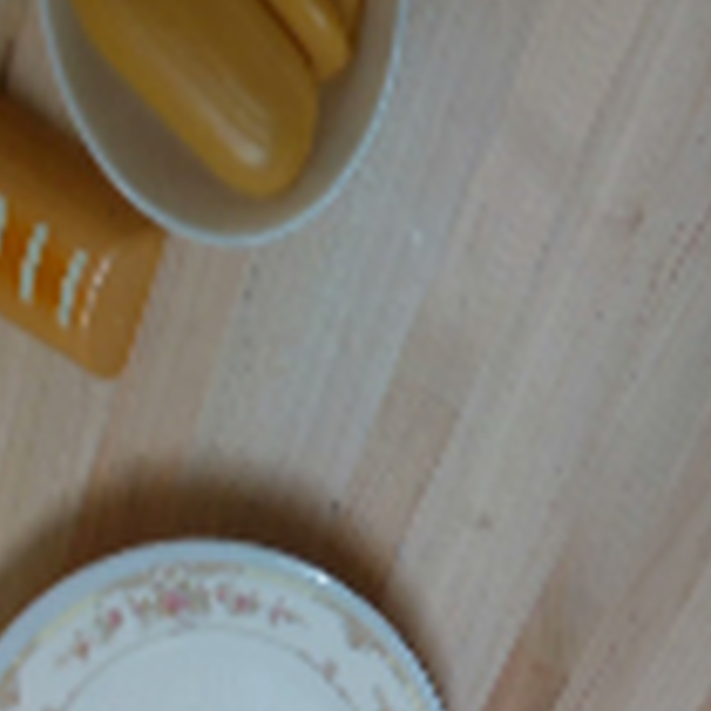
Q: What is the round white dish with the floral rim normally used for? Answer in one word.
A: Eating
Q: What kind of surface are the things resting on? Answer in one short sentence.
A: They are resting on a light wooden surface.
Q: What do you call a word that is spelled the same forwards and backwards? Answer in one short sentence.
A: It is called a palindrome.
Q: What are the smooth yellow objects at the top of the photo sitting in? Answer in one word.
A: Bowl
Q: Could you figure out which of the bowl at pixel x=159, y=186 and the spot at x=673, y=206 is farther away? Answer in a sentence.
A: The spot at x=673, y=206 is further away.
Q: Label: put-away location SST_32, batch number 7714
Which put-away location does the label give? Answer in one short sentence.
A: The put-away location is SST_32.
